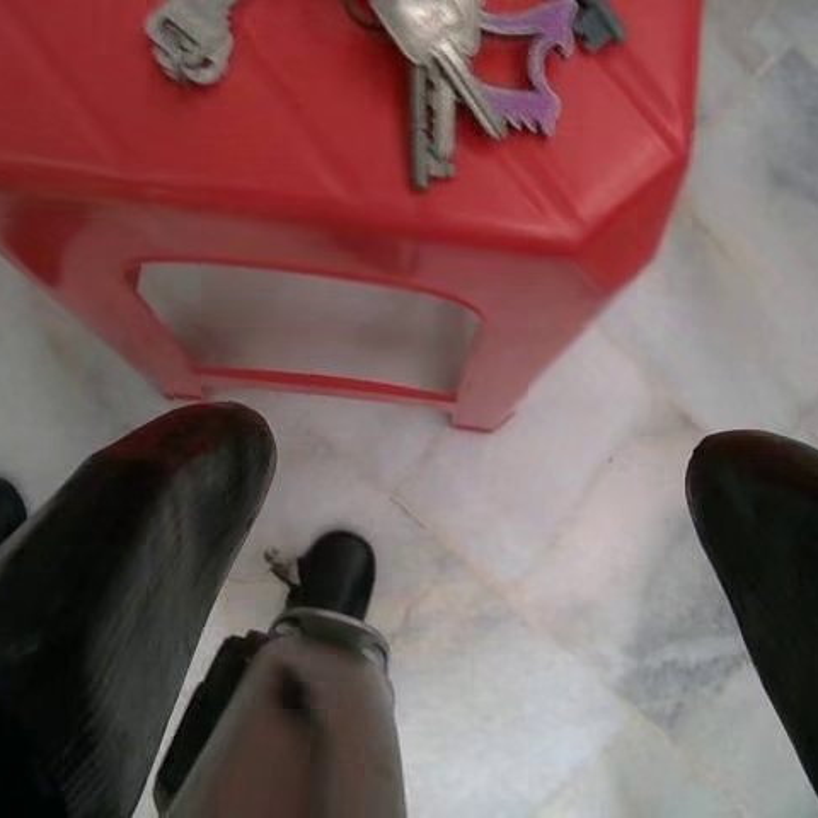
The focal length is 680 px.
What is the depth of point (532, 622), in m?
0.644
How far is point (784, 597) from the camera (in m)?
0.078
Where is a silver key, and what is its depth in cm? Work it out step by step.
Location: (190, 33)
Opposite edges: (152, 42), (232, 42)
Apparent size = 232 - 152 = 80 px
True size ≈ 2.3 cm
Distance from the camera = focal length × true size / apparent size = 680 × 2.3 / 80 = 19.5 cm
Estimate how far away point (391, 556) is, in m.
0.637
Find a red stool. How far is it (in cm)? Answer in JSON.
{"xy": [96, 169], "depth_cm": 20.7}
